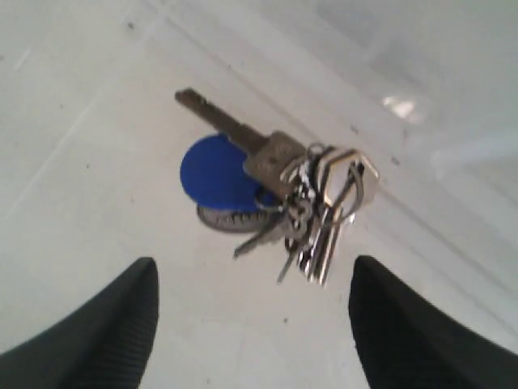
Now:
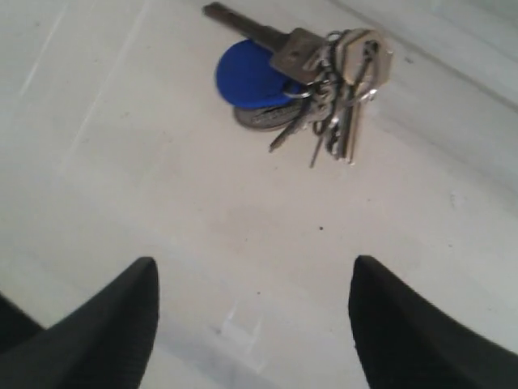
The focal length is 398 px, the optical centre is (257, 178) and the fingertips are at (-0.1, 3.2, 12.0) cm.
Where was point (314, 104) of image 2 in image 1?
[287, 218]
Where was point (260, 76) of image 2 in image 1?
[230, 177]
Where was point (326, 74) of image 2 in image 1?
[304, 188]
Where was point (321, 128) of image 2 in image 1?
[293, 246]
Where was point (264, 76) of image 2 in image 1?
[234, 178]
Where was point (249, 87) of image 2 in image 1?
[217, 187]
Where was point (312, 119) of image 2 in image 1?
[284, 234]
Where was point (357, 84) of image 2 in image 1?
[337, 206]
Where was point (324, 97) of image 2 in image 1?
[299, 213]
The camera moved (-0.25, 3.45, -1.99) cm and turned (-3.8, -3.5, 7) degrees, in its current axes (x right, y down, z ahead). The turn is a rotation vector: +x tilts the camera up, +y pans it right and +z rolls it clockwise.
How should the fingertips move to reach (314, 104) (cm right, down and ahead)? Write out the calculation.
In image 1: (287, 218)
Lens distortion: small
With the camera's turn undone = (287, 218) rotated by (3.8, 3.5, -7) degrees = (314, 186)
Shift in y = 186 - 104 = 82 px
Pixels from centre = 186 - 178 = 8 px
Depth = (focal length * move down - pixels from centre * move ahead) / shift = (398 * 3.45 - 8 * (-1.99)) / 82 = (1373.1 - (-15.92)) / 82 = 1389.02 / 82 = 16.9 cm
Right of the camera = (x - centre x) * depth / focal length = (314 - 257) * 16.9 / 398 = 2.4 cm
Down from the camera = (y - centre y) * depth / focal length = (104 - 178) * 16.9 / 398 = -3.1 cm
From the fingertips = (right, down, depth) - fingertips = (2.4, -3.1, 16.9) - (-0.1, 3.2, 12.0) = (2.5, -6.3, 4.9) cm
Between the fingers? no
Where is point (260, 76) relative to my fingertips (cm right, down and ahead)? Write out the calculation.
In image 1: (230, 177)
Lens distortion: small
With the camera's turn undone = (230, 177) rotated by (3.8, 3.5, -7) degrees = (253, 152)
Shift in y = 152 - 76 = 76 px
Pixels from centre = 152 - 178 = -26 px
Depth = (focal length * move down - pixels from centre * move ahead) / shift = (398 * 3.45 - (-26) * (-1.99)) / 76 = (1373.1 - 51.74) / 76 = 1321.36 / 76 = 17.4 cm
Right of the camera = (x - centre x) * depth / focal length = (260 - 257) * 17.4 / 398 = 0.1 cm
Down from the camera = (y - centre y) * depth / focal length = (76 - 178) * 17.4 / 398 = -4.5 cm
From the fingertips = (right, down, depth) - fingertips = (0.1, -4.5, 17.4) - (-0.1, 3.2, 12.0) = (0.2, -7.7, 5.4) cm
Between the fingers? no
